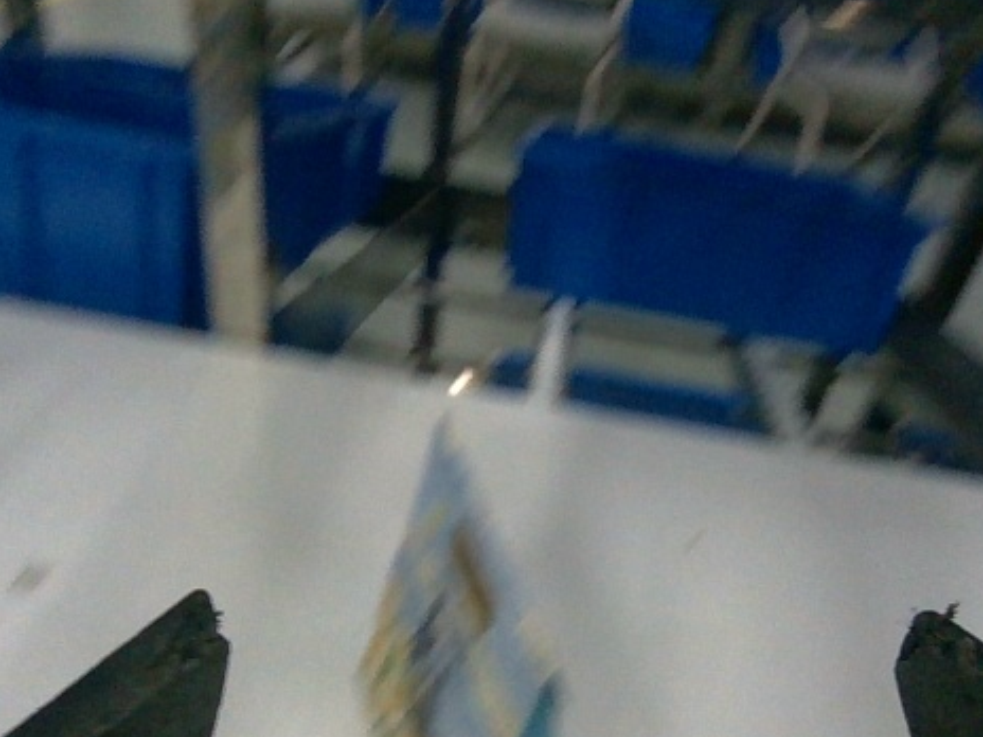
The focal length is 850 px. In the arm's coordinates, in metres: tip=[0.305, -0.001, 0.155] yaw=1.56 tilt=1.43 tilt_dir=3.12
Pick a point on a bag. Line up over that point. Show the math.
Bag: at (460, 691)
Where the gripper would land: below the picture
Error right in the picture ≈ -0.001 m
Error up in the picture ≈ 0.115 m
Picture right, in the arm's axes = (cos(yaw), sin(yaw)) = (cos(1.56), sin(1.56)) = (0.011, 1.000)
Picture up, in the arm's axes = (-sin(yaw), cos(yaw)) = (-1.000, 0.011)
Move = error right · picture right + error up · picture up = -0.001 · (0.011, 1.000) + 0.115 · (-1.000, 0.011) = (-0.115, 0.000) m
Target = tip + move = (0.305, -0.001) + (-0.115, 0.000) = (0.190, -0.001) m
Distance to move = √((-0.115)² + 0.000²) = 0.115 m
Lined up before moving (within 0.02 m)? 0.115 ≥ 0.02, so no
